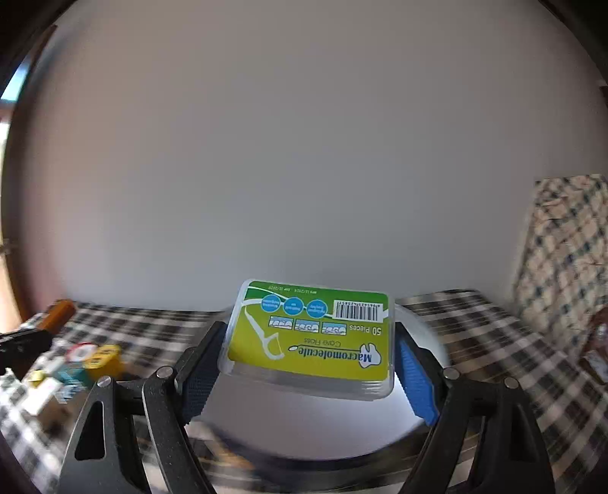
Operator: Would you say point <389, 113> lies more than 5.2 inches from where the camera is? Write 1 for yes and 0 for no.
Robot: 1
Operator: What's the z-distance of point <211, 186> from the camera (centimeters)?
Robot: About 34.1 centimeters
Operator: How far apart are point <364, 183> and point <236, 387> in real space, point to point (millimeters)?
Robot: About 344 millimeters
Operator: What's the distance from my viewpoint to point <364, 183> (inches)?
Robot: About 14.3 inches
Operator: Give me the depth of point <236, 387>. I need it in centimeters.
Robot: About 19.2 centimeters
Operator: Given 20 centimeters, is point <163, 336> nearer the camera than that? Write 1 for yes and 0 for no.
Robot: 0
